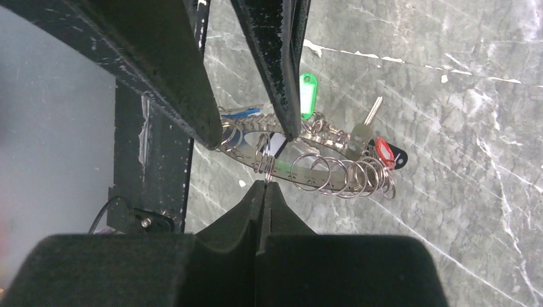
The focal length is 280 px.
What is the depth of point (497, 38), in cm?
24.5
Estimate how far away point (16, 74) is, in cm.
40.7
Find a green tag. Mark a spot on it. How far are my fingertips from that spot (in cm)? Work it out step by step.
Where the fingertips would meet: pixel (265, 187), depth ≈ 14.9 cm
Green tag: pixel (308, 86), depth ≈ 29.6 cm
Ahead = object depth − fingertip depth = 29.6 − 14.9 = 14.7 cm
Right of the fingertips ≈ 4.0 cm
Down from the fingertips ≈ -8.9 cm
Distance = √(ahead² + right² + down²) = √(14.7² + 4.0² + (-8.9)²) = 17.6 cm
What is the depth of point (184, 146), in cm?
35.7
